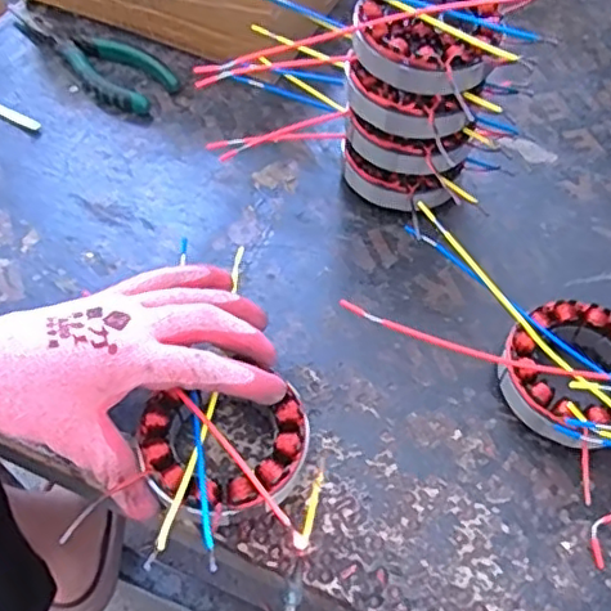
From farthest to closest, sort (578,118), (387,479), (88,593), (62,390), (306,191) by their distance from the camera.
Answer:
(88,593)
(578,118)
(306,191)
(387,479)
(62,390)

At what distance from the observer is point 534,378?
0.40 meters

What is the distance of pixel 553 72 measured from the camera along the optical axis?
59.7 centimetres

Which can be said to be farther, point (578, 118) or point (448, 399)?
point (578, 118)

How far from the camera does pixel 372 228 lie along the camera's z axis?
0.49 meters

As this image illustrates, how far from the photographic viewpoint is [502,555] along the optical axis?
36.9cm

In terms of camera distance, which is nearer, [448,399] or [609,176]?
[448,399]

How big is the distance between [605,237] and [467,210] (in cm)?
9.9

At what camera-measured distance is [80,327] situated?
35.3 cm

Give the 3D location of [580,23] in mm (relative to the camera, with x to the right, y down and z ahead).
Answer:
(246, -252, 636)

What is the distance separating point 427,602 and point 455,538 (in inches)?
1.46

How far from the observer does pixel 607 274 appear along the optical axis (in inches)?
18.73

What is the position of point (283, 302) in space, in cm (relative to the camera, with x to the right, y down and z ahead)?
(-1.4, -0.2, 45.9)

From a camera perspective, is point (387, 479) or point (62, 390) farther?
point (387, 479)

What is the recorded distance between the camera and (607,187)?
0.52 m

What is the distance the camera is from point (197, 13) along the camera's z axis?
1.792ft

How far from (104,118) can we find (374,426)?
1.012 feet

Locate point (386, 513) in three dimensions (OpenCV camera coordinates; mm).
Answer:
(43, 112, 382)

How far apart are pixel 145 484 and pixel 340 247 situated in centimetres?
20.5

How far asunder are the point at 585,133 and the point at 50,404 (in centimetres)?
44.1

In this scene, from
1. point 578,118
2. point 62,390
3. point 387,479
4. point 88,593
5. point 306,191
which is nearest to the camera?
point 62,390

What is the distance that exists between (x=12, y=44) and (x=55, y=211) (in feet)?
0.59

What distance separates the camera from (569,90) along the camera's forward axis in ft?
1.92
